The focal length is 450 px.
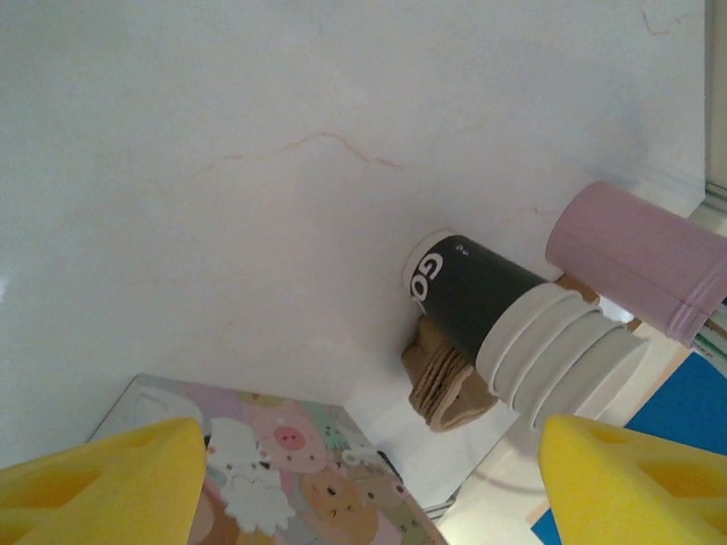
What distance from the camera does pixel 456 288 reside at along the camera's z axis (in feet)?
1.014

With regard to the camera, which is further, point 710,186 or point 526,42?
point 710,186

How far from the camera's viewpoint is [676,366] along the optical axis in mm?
737

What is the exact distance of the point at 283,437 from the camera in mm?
308

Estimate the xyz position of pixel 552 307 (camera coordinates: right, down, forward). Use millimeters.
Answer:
(115, 22, 271)

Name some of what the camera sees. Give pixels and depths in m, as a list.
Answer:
- pink cup [636,261]: 0.408 m

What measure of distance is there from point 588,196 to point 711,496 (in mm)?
441

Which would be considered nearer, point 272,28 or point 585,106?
point 272,28

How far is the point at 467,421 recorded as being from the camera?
16.48 inches

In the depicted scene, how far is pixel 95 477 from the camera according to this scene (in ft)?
0.229

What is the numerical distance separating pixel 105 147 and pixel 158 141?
0.021 meters

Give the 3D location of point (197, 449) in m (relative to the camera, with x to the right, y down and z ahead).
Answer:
(-0.035, 0.037, 0.092)

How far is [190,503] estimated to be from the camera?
89 millimetres

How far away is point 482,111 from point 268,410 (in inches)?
10.17

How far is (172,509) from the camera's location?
0.081 metres

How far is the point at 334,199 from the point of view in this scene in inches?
10.63

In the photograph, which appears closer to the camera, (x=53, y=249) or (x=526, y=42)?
(x=53, y=249)

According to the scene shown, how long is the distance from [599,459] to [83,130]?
0.658ft
